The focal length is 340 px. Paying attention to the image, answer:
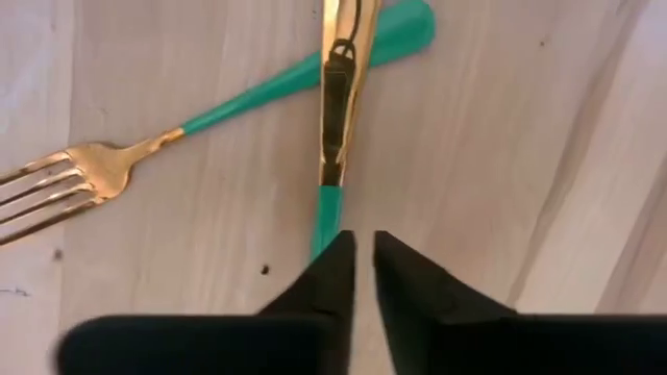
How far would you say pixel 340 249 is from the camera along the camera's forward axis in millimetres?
90

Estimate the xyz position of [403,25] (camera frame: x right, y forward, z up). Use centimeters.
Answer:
(2.3, 11.7, 5.8)

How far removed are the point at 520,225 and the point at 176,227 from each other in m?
0.14

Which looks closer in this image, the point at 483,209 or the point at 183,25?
the point at 183,25

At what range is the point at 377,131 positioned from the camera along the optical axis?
12.7 centimetres

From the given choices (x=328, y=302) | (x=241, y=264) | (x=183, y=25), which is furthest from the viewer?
(x=241, y=264)

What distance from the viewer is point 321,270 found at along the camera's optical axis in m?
0.08

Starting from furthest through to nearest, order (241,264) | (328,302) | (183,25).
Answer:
(241,264) > (183,25) > (328,302)

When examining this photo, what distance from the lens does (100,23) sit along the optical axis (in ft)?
0.36

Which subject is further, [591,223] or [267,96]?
[591,223]

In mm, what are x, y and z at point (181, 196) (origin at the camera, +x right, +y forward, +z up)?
(-58, 126, -2)

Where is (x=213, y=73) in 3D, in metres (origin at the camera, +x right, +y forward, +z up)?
(-0.043, 0.117, 0.041)

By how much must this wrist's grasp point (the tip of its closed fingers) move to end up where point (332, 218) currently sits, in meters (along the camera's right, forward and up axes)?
(-0.011, 0.022, 0.009)

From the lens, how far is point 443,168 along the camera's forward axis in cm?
13.4

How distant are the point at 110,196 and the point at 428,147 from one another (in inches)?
4.73

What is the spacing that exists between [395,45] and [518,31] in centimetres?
4.8

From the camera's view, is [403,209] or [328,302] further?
[403,209]

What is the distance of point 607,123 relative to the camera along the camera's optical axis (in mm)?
136

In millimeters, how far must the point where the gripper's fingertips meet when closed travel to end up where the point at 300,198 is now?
36

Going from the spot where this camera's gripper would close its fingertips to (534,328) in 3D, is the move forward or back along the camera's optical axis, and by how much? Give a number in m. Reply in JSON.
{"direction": "back", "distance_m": 0.074}

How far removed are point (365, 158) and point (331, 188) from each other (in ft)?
0.06

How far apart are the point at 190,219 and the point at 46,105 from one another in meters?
0.06

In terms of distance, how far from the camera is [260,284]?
13.8 cm

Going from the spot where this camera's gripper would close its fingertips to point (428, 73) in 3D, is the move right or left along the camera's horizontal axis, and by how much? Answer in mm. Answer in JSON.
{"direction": "right", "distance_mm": 24}

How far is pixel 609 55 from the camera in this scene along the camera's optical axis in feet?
0.42

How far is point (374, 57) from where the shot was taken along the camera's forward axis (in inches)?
4.67

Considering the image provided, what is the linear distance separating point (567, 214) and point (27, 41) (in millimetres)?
211
